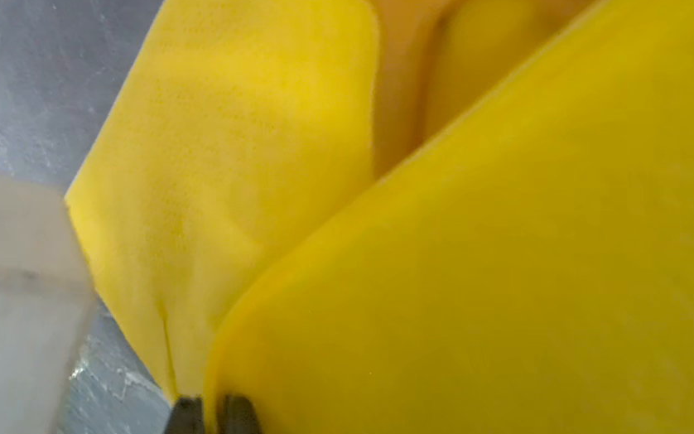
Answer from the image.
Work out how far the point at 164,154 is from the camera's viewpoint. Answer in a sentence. In camera coordinates, the point at 164,154 has a depth of 12.7 cm.
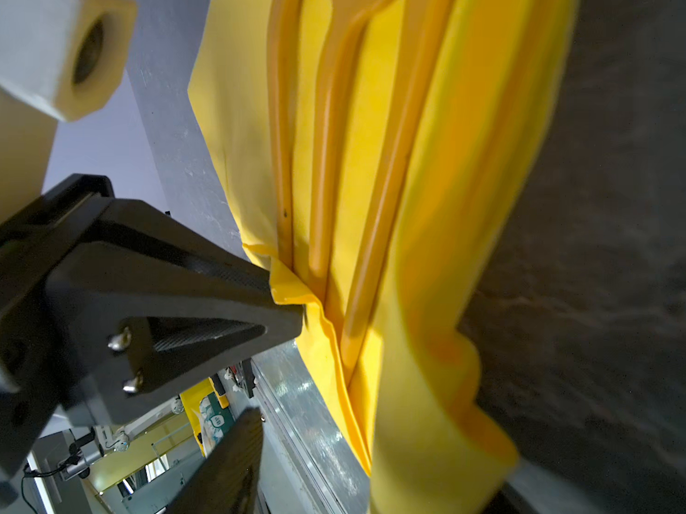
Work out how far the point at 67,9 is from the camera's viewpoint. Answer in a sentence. In camera coordinates, the point at 67,9 has a depth of 6.5 cm.
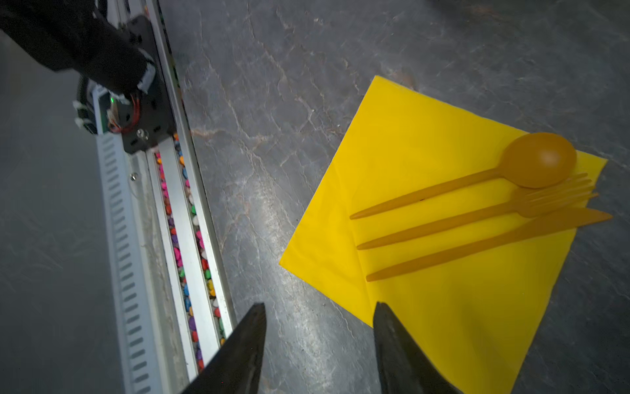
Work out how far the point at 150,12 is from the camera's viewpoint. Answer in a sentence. In camera coordinates, the point at 150,12 has a depth of 32.9 cm.
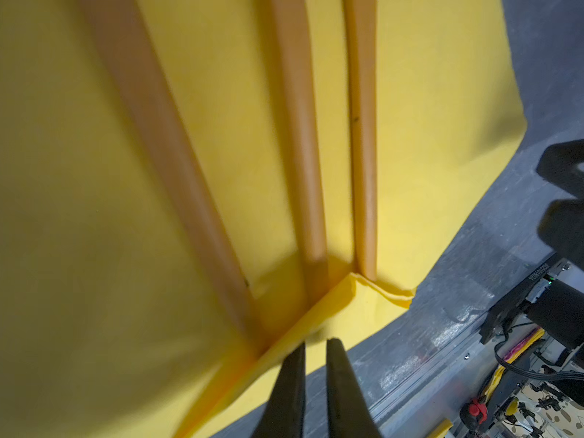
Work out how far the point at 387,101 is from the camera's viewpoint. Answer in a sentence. In camera coordinates, the point at 387,101 has a depth of 7.0 cm.
